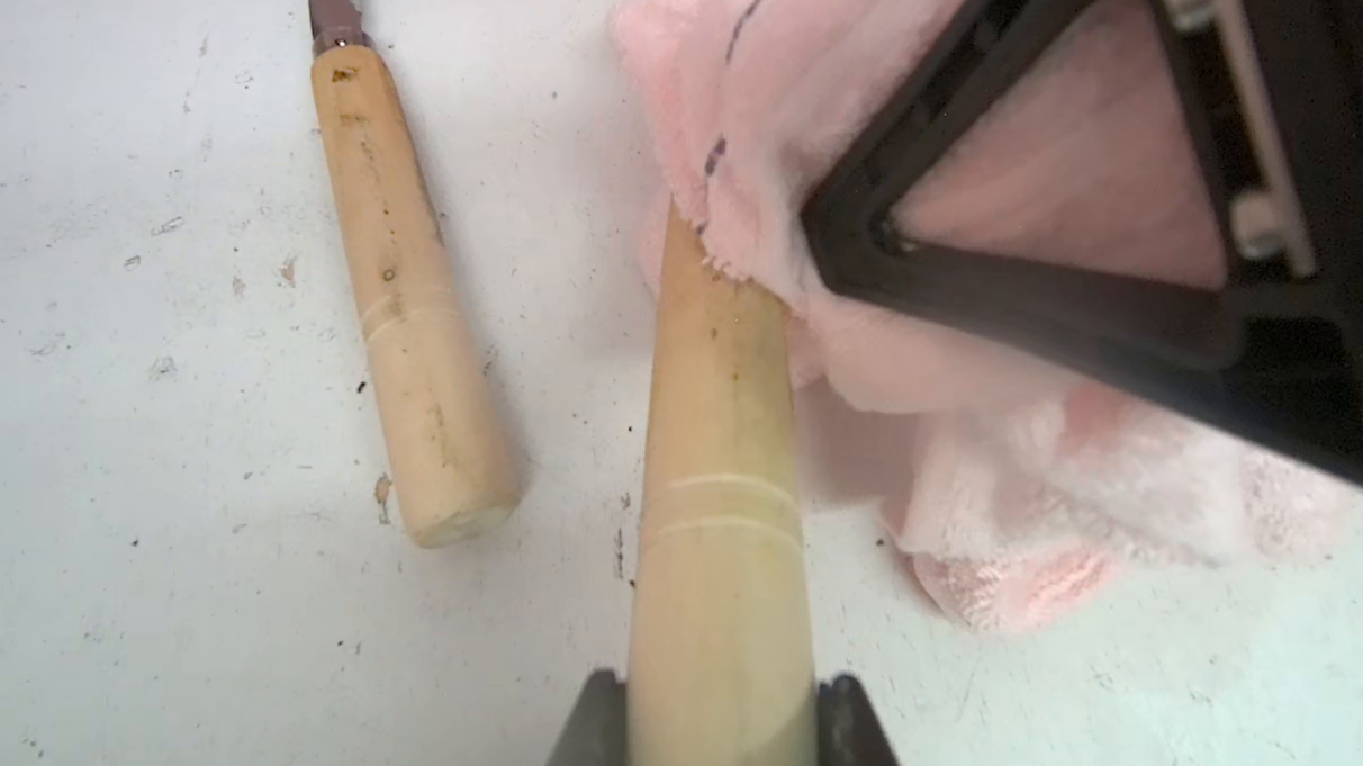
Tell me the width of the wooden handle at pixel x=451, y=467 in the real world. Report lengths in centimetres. Approximately 2.2 cm.
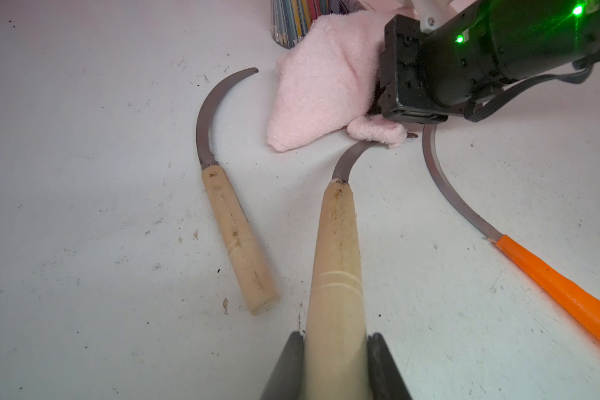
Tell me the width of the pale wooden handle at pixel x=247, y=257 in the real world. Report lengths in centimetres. Approximately 2.2 cm.
